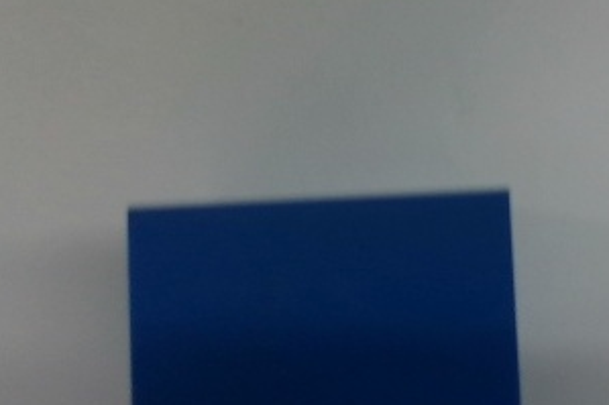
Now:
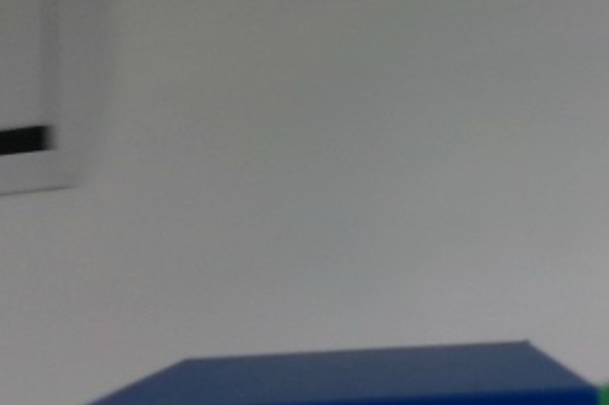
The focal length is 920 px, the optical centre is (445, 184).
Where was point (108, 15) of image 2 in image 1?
out of view
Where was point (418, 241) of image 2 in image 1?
out of view
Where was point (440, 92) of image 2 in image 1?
out of view
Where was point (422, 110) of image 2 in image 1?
out of view
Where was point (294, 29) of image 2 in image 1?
out of view
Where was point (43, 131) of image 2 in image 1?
out of view
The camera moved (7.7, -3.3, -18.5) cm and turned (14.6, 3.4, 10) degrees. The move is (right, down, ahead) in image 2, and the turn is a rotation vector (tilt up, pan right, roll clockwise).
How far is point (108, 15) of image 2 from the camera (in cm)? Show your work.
In image 1: out of view, so can't triangulate
Depth ≈ 37.2 cm
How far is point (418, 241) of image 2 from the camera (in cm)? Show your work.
In image 1: out of view, so can't triangulate
Depth ≈ 35.1 cm
